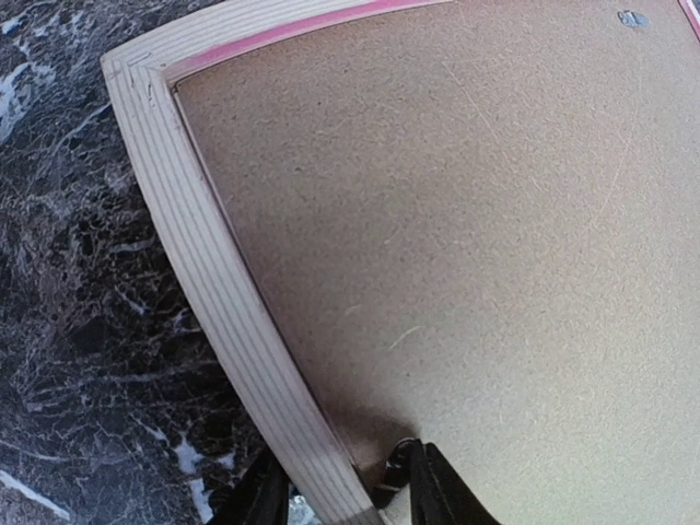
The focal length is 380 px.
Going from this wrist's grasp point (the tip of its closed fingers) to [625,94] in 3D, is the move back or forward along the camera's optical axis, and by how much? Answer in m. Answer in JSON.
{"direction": "forward", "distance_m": 0.021}

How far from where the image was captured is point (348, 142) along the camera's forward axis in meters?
0.093

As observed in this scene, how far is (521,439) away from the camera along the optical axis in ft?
0.333

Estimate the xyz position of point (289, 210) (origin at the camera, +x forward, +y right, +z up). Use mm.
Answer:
(91, -12, 13)

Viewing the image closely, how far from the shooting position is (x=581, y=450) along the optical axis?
107 millimetres

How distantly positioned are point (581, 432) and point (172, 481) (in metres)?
0.139

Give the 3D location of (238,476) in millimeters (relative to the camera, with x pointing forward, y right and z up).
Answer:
(97, -30, -63)

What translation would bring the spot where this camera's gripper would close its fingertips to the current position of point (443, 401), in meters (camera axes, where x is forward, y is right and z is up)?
(0.004, 0.026, 0.016)

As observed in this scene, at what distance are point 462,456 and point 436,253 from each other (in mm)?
61

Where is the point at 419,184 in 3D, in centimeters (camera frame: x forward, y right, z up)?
(9.6, 2.1, 2.1)

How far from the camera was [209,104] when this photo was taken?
0.285ft

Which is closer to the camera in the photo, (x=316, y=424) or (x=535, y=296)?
(x=316, y=424)

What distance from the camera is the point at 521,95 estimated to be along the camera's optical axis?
10.3 cm

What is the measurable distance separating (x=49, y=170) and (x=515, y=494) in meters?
0.182

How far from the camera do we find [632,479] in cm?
11.6

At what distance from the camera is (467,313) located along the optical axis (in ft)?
0.321

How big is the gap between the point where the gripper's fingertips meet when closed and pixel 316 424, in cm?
2.2

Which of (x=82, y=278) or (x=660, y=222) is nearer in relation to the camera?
(x=82, y=278)

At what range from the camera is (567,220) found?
10.5cm

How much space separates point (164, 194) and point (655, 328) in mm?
177

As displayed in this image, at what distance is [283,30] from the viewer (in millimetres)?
85

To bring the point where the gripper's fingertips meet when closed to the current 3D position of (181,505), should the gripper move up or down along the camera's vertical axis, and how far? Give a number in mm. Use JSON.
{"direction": "down", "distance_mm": 21}

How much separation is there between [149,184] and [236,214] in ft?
0.075

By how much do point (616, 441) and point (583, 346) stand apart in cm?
5.3
